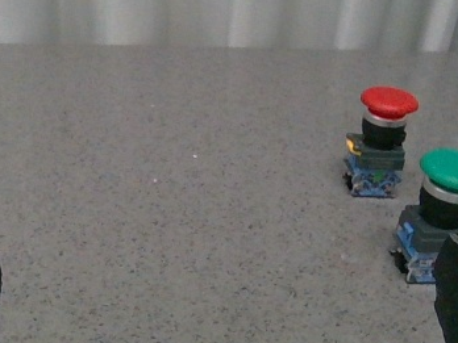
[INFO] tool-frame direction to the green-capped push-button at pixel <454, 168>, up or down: down
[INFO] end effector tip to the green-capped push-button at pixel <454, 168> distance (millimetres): 236
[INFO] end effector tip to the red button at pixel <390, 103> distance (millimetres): 295
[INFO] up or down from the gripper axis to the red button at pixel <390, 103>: down
